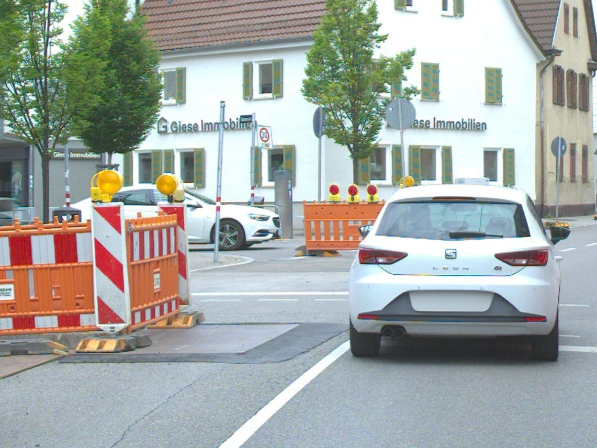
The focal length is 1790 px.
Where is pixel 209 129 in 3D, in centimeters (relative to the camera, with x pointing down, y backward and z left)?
(-289, -5499, 272)

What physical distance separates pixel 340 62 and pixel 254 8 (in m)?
7.08

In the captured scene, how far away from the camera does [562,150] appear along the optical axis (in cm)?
6277

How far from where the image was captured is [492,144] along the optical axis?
182 feet

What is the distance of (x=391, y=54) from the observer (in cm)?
5215

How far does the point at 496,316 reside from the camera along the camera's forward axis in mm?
13652

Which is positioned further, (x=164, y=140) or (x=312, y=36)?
(x=164, y=140)

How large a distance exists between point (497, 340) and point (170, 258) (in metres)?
3.88

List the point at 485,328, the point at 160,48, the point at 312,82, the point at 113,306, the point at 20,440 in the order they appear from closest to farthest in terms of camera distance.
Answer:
the point at 20,440, the point at 485,328, the point at 113,306, the point at 160,48, the point at 312,82

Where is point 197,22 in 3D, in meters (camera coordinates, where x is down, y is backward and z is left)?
(-6.33, -56.74, 3.18)

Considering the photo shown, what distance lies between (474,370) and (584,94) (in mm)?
52530

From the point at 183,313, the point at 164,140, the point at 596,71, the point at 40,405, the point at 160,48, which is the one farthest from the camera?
the point at 596,71

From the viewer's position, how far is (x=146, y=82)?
48.0 metres

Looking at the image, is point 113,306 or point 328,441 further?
point 113,306

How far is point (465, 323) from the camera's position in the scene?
45.0ft

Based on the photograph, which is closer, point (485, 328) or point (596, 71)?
point (485, 328)

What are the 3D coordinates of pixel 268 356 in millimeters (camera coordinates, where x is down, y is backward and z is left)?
(1091, -14916, 247)

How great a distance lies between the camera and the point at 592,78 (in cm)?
6697

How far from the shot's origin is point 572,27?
6294 centimetres

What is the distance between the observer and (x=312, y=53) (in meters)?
51.8

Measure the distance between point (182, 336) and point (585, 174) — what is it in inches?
1986

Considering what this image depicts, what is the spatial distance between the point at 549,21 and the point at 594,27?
445 centimetres

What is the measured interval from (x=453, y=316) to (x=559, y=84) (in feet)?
164
